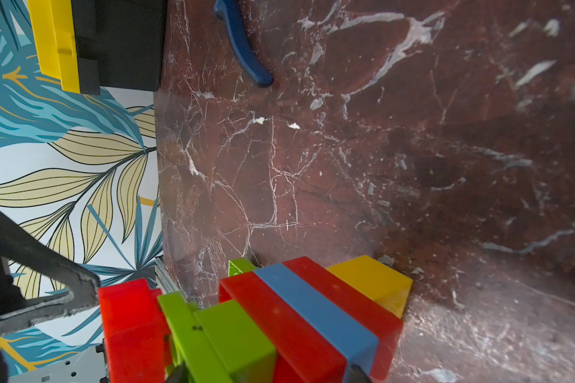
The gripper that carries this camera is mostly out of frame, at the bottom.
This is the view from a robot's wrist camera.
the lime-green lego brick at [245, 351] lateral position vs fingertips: 0.8 cm to the left
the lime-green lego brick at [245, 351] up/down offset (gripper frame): 1.1 cm up
